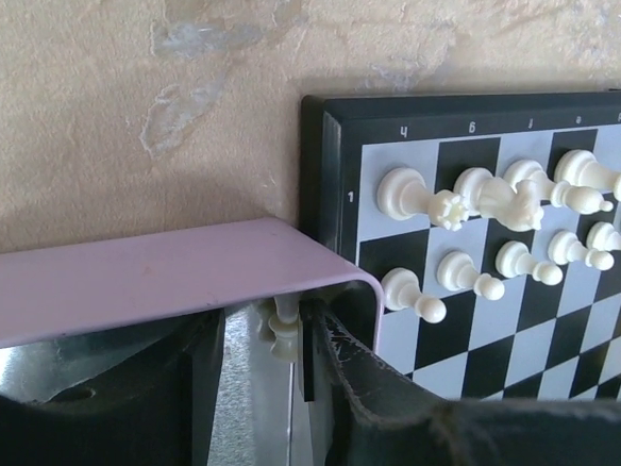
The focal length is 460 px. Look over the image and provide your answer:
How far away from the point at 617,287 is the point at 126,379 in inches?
10.80

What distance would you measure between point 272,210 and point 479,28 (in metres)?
0.11

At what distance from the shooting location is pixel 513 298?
212 millimetres

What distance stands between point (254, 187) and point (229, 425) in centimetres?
9.0

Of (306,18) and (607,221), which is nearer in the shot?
(306,18)

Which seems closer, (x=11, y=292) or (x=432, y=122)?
(x=11, y=292)

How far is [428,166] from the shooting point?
0.531 ft

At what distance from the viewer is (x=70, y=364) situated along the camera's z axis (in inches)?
5.05

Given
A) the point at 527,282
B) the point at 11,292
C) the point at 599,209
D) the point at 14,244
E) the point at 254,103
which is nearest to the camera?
the point at 11,292

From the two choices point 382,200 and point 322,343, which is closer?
point 322,343

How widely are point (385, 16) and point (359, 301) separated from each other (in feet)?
0.32

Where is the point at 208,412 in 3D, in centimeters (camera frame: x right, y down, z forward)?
(-2.5, 4.4, 11.2)

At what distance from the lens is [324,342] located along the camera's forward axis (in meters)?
0.10

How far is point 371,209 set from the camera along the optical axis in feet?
0.51

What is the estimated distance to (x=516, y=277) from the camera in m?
0.21

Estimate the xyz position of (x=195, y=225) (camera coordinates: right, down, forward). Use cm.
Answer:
(-3.6, -0.2, 14.2)

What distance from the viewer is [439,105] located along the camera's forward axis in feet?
0.52

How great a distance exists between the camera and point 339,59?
15.0cm

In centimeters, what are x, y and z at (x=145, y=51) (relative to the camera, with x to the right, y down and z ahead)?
(-4.5, -4.9, 12.0)

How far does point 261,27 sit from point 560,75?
148 millimetres

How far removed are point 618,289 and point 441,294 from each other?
0.469 ft

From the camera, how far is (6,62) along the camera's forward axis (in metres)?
0.11

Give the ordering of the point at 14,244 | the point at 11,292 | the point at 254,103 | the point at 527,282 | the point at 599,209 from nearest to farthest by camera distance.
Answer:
1. the point at 11,292
2. the point at 14,244
3. the point at 254,103
4. the point at 599,209
5. the point at 527,282
